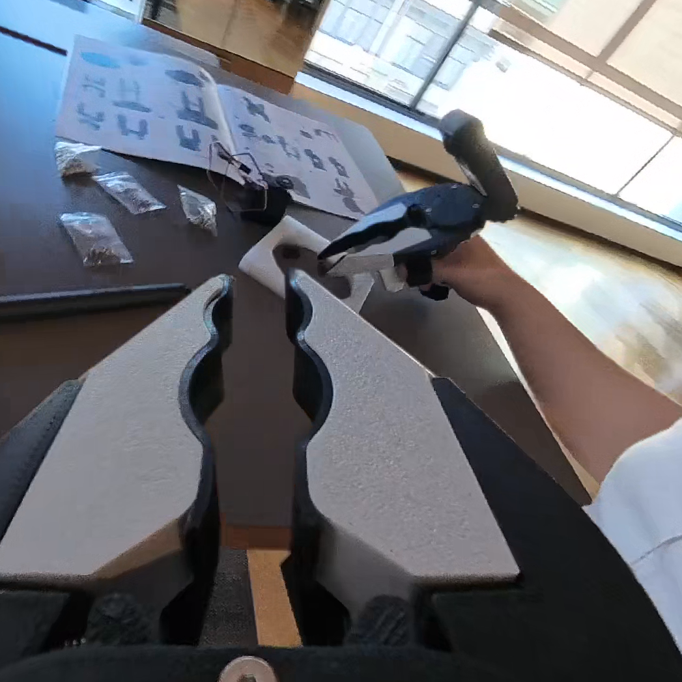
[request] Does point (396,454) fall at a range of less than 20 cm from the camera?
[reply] yep
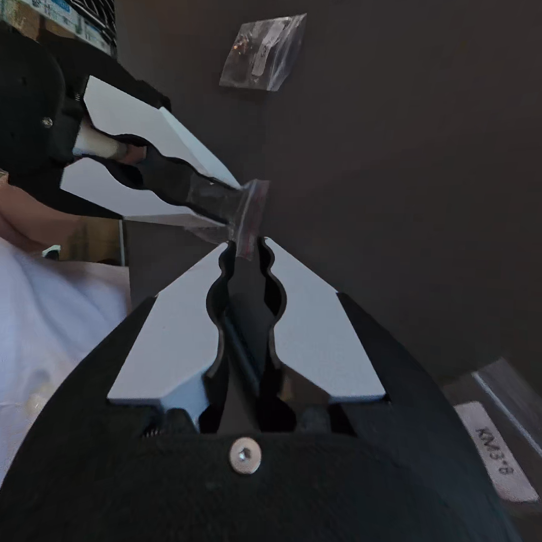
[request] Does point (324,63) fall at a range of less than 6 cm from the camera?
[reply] nope
